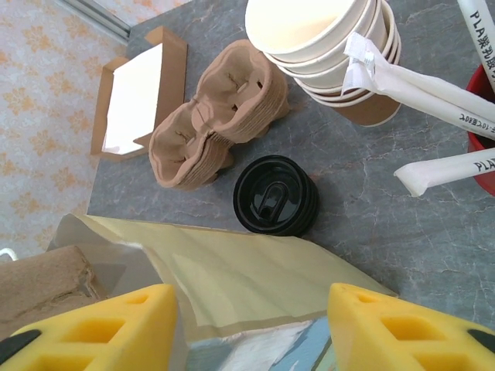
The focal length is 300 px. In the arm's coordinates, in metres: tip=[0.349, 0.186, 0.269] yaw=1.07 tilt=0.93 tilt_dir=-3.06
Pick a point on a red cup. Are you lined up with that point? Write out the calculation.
Red cup: at (480, 86)
Where the gripper would land if it went straight down: (408, 278)
Offset right in the picture ≈ 0.077 m
Offset up in the picture ≈ 0.121 m
Picture right, in the arm's axes = (cos(yaw), sin(yaw)) = (cos(1.07), sin(1.07)) = (0.480, 0.877)
Picture up, in the arm's axes = (-sin(yaw), cos(yaw)) = (-0.877, 0.480)
Move = offset right × picture right + offset up × picture up = 0.077 × (0.480, 0.877) + 0.121 × (-0.877, 0.480) = (-0.069, 0.126) m
Goal = tip + move = (0.349, 0.186) + (-0.069, 0.126) = (0.280, 0.312) m
Distance to move = √((-0.069)² + 0.126²) = 0.144 m
Lined up (within 0.02 m)? 0.144 ≥ 0.02, so no
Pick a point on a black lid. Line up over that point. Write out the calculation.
Black lid: at (275, 196)
Where the gripper would land if it went straight down: (408, 278)
Offset right in the picture ≈ -0.118 m
Offset up in the picture ≈ 0.088 m
Picture right, in the arm's axes = (cos(yaw), sin(yaw)) = (cos(1.07), sin(1.07)) = (0.480, 0.877)
Picture up, in the arm's axes = (-sin(yaw), cos(yaw)) = (-0.877, 0.480)
Move = offset right × picture right + offset up × picture up = -0.118 × (0.480, 0.877) + 0.088 × (-0.877, 0.480) = (-0.134, -0.061) m
Goal = tip + move = (0.349, 0.186) + (-0.134, -0.061) = (0.215, 0.125) m
Distance to move = √((-0.134)² + (-0.061)²) = 0.147 m
Lined up already (within 0.02 m)? 0.147 ≥ 0.02, so no
